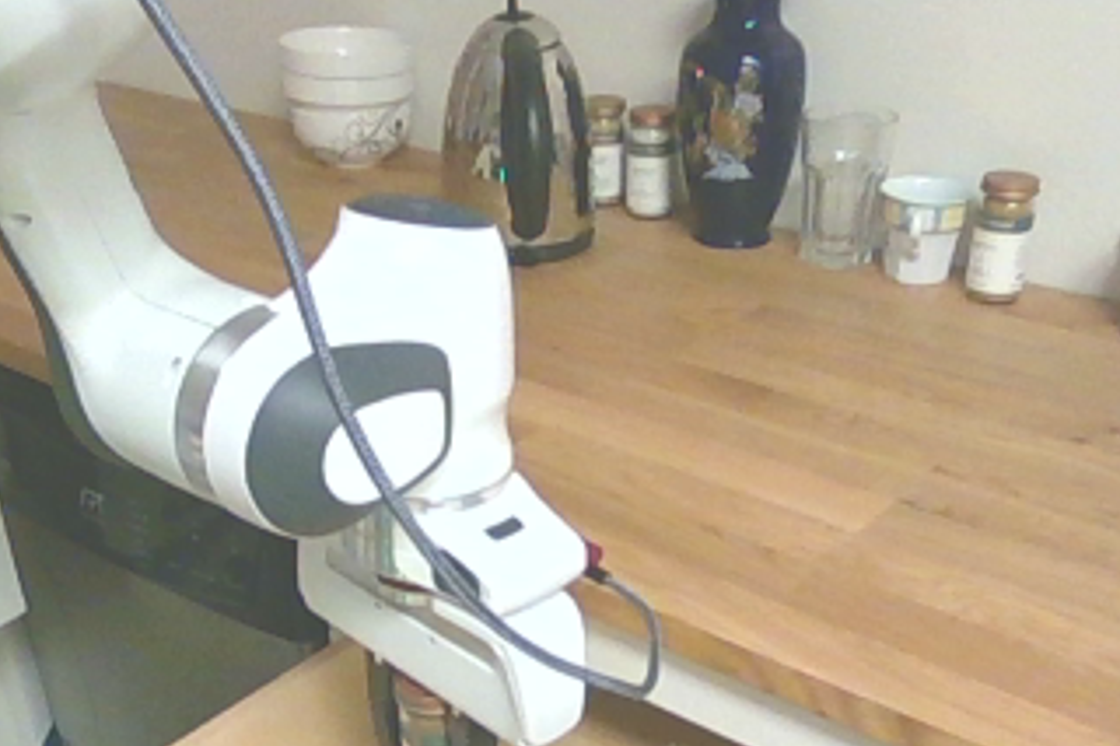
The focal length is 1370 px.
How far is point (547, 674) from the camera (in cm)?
66.0
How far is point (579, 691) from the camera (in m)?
0.680
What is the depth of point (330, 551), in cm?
76.0
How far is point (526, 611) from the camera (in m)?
0.655
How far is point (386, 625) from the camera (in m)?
0.738
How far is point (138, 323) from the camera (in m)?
0.601
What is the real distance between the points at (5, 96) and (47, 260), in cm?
13.5
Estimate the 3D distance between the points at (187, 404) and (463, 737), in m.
0.252
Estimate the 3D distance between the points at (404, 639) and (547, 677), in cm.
10.3
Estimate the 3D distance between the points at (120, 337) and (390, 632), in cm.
22.0
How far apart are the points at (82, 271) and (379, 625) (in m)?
0.250
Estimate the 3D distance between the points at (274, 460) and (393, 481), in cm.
5.8
